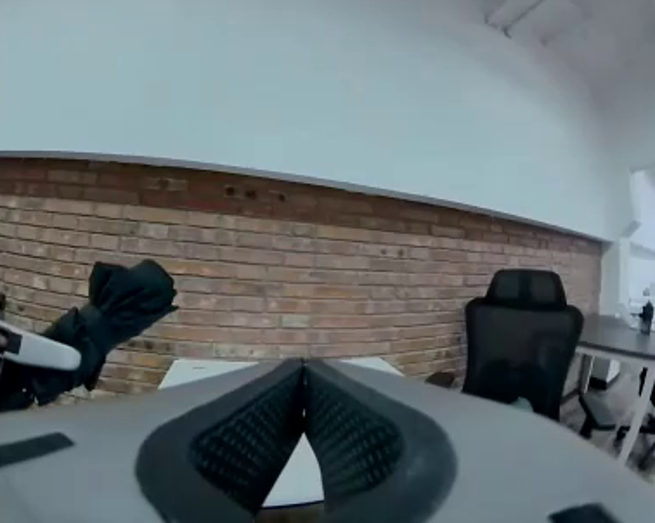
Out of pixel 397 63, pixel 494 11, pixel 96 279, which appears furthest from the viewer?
pixel 494 11

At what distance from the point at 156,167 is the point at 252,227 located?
418 millimetres

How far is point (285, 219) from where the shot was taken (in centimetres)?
94.5

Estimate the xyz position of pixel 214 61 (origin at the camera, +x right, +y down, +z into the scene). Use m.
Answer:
(-0.394, -0.691, 0.704)

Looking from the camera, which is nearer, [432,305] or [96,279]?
[96,279]

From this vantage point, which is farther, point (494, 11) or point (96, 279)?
point (494, 11)

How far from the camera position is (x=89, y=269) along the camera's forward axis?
727 millimetres

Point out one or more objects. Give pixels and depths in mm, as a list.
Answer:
- umbrella (110, 303): 247 mm

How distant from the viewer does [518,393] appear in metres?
0.928

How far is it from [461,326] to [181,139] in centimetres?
142.8

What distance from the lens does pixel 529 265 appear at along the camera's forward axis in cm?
140.8

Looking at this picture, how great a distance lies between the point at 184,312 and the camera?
33.27 inches

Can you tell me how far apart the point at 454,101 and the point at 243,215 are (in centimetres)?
109.2

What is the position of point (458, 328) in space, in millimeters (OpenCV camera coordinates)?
(635, 335, 1222)

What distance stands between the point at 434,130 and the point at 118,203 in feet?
4.190

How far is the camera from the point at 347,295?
3.387 feet

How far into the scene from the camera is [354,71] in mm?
871

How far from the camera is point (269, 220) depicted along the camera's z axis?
92.7cm
